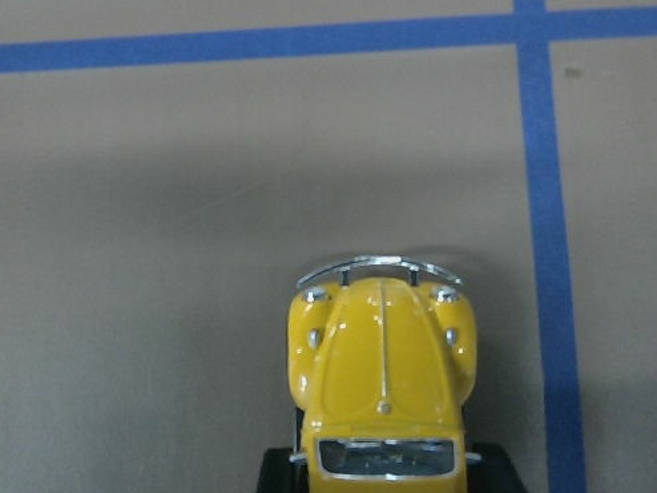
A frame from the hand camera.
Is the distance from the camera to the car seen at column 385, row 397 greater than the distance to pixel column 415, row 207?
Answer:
No
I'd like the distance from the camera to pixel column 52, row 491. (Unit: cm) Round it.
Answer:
Close to 18 cm.
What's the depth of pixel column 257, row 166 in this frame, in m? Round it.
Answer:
Maybe 0.20 m.
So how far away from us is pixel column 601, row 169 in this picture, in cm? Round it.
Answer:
It's 19 cm away.
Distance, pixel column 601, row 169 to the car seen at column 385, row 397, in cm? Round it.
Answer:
~10 cm
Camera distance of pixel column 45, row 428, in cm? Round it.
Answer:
The depth is 18 cm.
